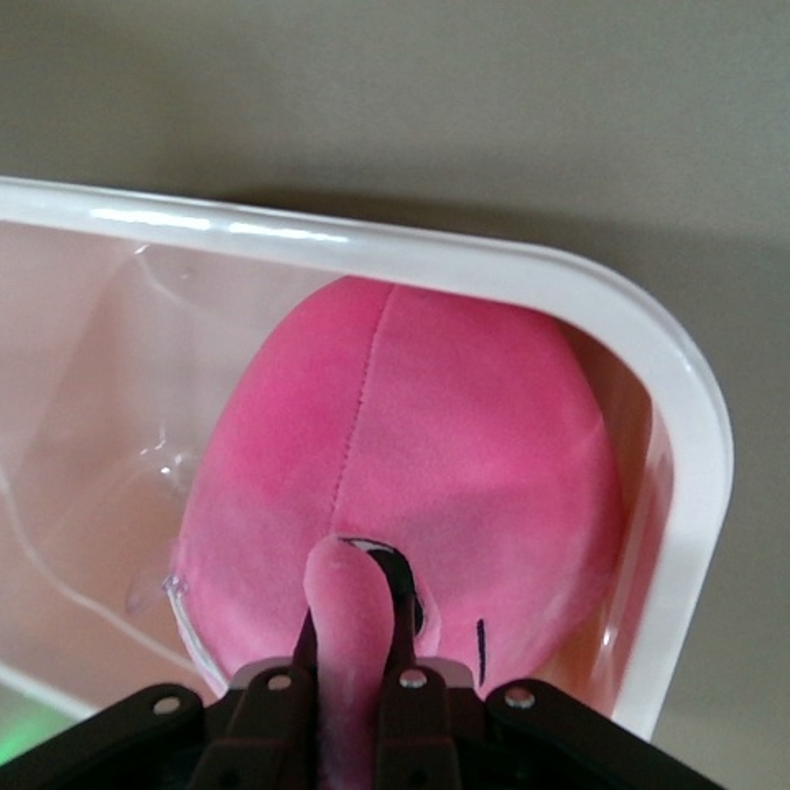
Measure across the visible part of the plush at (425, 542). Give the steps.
Physical size: about 13.5 cm
Endpoints: (246, 370), (545, 658)
Apparent size = sqrt((545 - 246)^2 + (658 - 370)^2) = 415 px
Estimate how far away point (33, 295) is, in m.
0.32
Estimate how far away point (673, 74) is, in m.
0.25
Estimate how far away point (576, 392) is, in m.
0.21
